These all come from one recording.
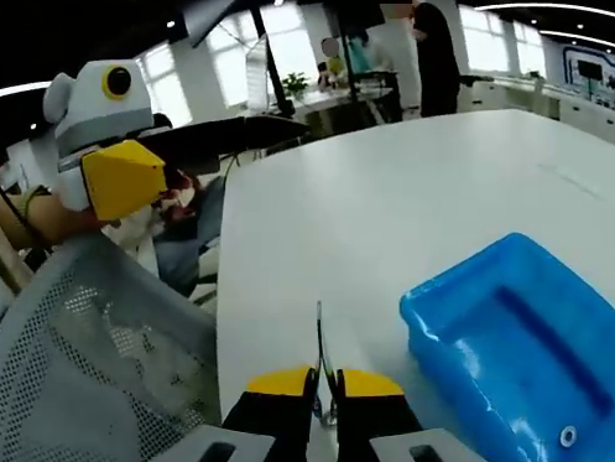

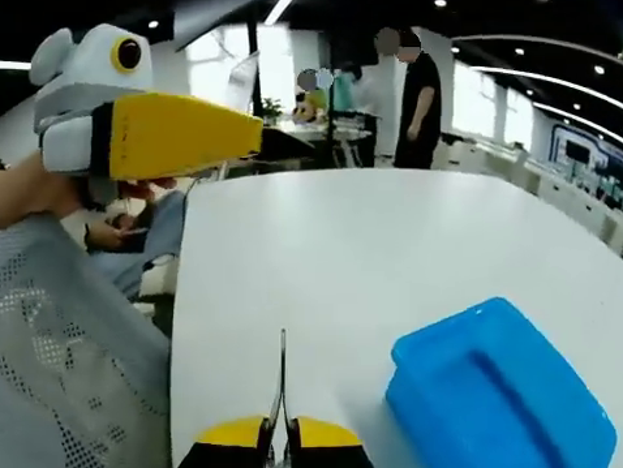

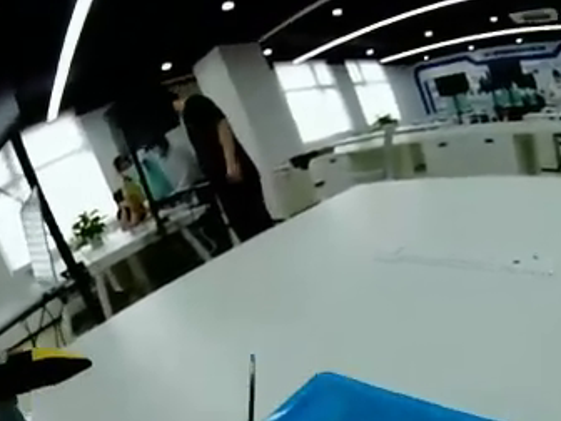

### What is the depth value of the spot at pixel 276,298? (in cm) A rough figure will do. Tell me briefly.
Maybe 52 centimeters.

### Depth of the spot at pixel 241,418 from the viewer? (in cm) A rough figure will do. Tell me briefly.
It's roughly 27 centimeters from the lens.

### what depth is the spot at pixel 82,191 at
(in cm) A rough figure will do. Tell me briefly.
Around 367 centimeters.

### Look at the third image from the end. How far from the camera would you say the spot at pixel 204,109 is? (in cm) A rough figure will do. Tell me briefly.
351 centimeters or so.

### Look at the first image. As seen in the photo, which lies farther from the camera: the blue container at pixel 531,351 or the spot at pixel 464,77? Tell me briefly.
The spot at pixel 464,77 sits farther back.

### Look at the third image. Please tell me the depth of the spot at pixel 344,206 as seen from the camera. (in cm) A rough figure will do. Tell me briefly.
The spot at pixel 344,206 sits about 98 centimeters away.

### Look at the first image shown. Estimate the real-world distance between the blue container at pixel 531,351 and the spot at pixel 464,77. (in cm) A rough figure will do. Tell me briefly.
I'd say 346 centimeters.

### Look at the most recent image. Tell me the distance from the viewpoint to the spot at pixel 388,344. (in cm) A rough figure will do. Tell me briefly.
32 centimeters.

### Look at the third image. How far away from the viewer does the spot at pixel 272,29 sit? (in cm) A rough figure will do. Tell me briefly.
The camera is 402 centimeters from the spot at pixel 272,29.

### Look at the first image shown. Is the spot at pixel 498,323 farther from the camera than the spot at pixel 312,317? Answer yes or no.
No

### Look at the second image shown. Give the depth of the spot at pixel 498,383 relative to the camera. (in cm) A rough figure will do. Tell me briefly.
I'd say 16 centimeters.

